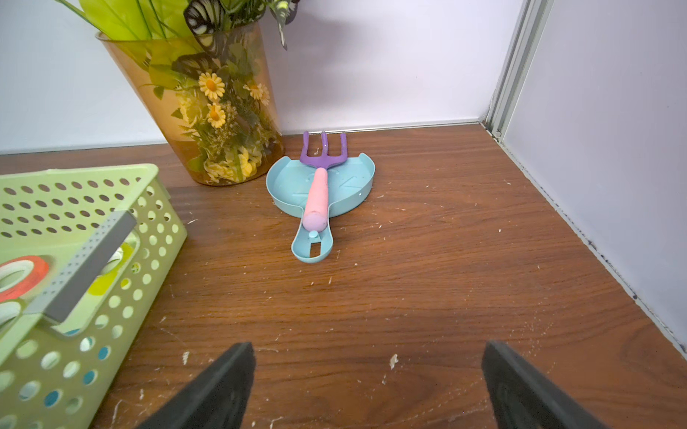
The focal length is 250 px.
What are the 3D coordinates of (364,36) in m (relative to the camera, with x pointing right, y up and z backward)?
(0.035, 0.266, -0.399)

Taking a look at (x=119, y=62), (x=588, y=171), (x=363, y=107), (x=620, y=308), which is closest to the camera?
(x=620, y=308)

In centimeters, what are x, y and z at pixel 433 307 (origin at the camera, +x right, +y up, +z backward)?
(8.3, -8.0, -22.3)

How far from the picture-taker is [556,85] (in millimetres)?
357

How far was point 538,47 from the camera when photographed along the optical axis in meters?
0.384

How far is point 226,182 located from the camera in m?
0.370

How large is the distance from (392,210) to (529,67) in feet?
1.149

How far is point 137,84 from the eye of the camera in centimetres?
28.8

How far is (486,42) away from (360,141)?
0.261 m

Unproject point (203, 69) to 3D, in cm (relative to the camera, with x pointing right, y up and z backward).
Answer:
(-15.2, 14.7, -28.2)

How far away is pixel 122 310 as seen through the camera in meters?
0.202

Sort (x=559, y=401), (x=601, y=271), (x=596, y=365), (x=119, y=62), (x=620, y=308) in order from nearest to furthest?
1. (x=559, y=401)
2. (x=596, y=365)
3. (x=620, y=308)
4. (x=601, y=271)
5. (x=119, y=62)

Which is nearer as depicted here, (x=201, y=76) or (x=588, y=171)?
(x=201, y=76)

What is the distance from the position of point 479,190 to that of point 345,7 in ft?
1.051

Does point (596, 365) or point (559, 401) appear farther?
point (596, 365)

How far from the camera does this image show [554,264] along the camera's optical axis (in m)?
0.245

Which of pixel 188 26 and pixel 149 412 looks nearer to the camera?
pixel 149 412

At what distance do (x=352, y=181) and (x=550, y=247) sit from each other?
24.5 cm

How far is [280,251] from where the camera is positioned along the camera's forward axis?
283 mm

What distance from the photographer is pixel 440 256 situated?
261 mm

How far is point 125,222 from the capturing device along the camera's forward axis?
0.204 meters

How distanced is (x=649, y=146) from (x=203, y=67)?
0.482m

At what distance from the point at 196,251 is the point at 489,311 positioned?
31.0 centimetres
